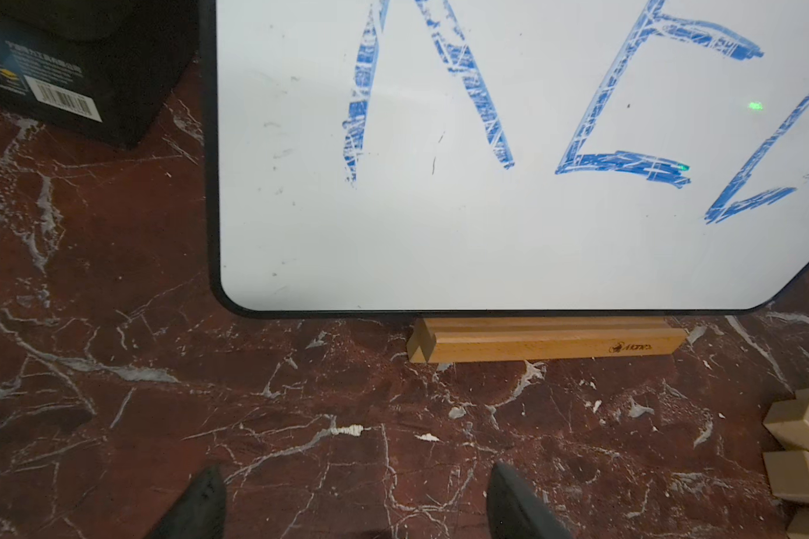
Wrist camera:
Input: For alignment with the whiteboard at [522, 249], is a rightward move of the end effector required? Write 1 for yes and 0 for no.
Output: 1
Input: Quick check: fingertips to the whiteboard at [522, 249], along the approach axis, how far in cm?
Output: 13.8 centimeters
